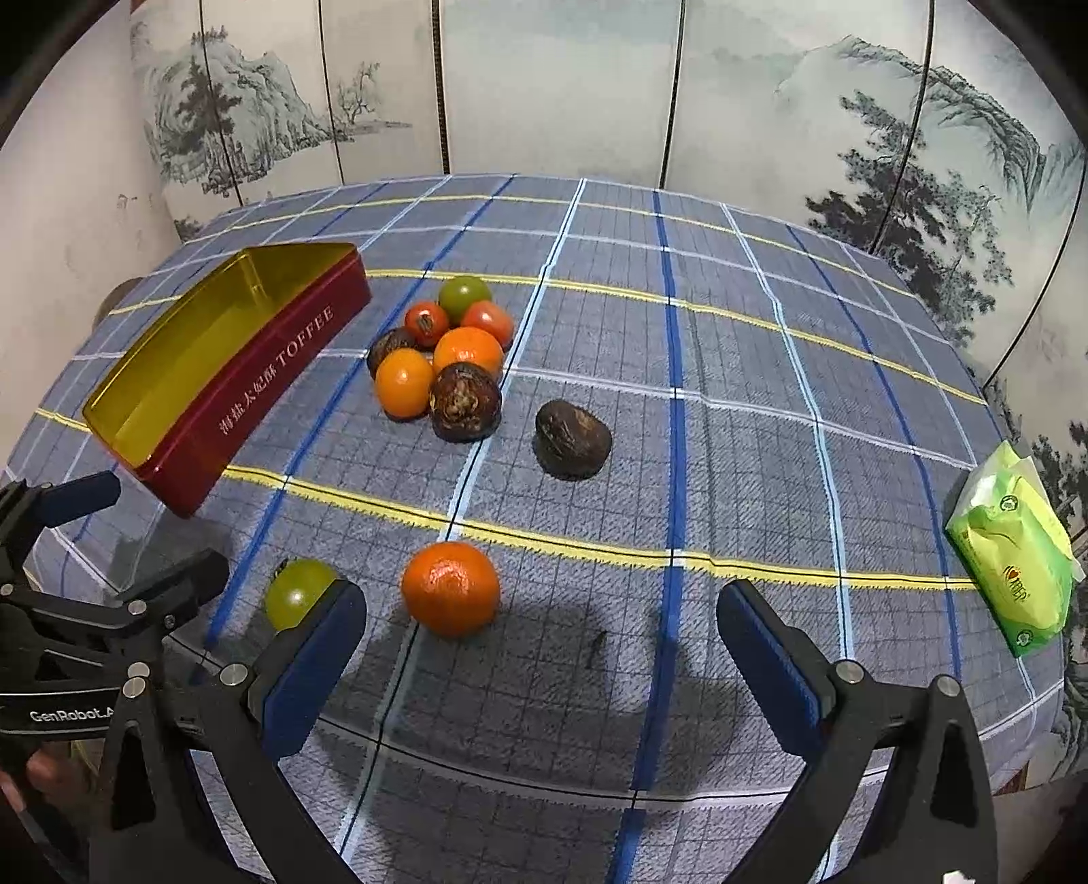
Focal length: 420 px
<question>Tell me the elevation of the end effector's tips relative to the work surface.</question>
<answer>0.049 m</answer>
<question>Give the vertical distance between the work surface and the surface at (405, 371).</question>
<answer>0.028 m</answer>
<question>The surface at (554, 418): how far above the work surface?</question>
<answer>0.031 m</answer>
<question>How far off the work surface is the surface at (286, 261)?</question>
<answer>0.037 m</answer>
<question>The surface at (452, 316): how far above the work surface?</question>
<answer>0.017 m</answer>
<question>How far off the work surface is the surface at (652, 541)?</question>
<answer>0.000 m</answer>
